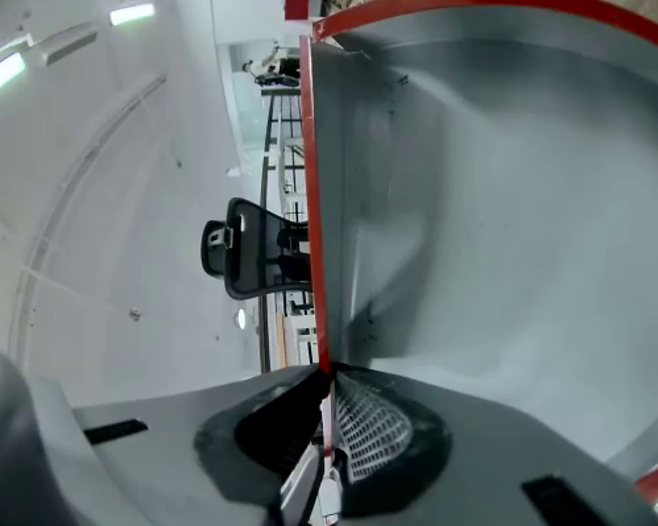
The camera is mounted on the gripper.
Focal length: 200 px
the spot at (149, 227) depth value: 9.5 feet
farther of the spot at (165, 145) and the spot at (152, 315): the spot at (165, 145)
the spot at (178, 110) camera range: 10.2 feet
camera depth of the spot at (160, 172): 10.2 feet
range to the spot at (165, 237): 10.9 feet
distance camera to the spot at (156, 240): 10.1 feet
